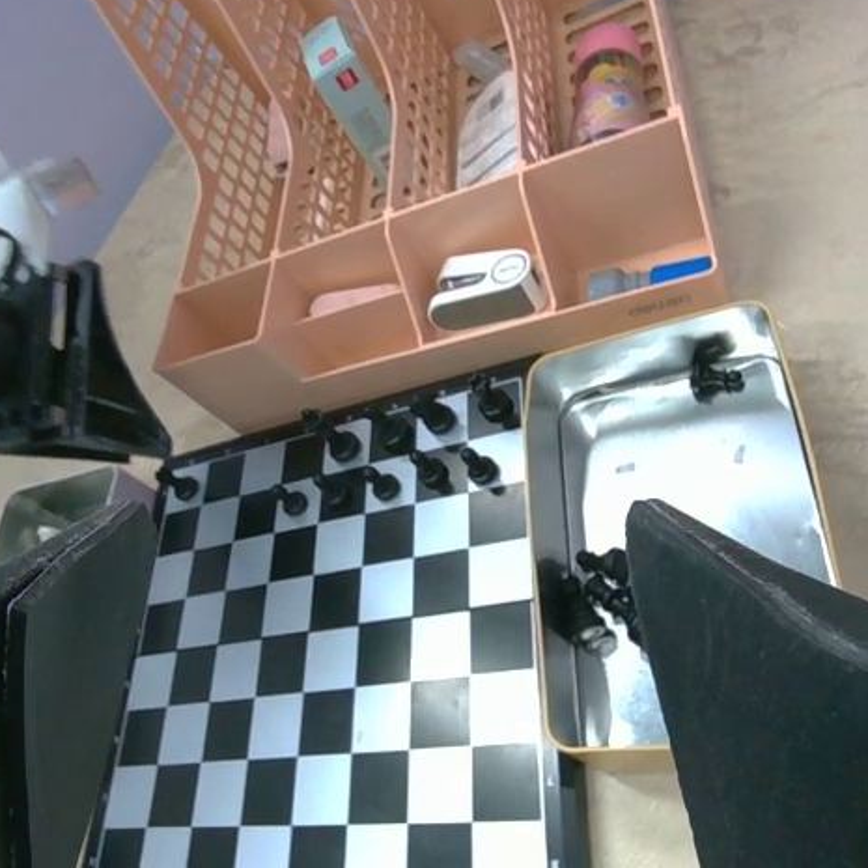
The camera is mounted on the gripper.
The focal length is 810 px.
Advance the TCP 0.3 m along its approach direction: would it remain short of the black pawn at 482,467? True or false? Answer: False
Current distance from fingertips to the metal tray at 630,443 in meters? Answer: Around 0.287 m, I'd say.
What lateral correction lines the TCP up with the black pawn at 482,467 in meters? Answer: Something like 0.047 m right.
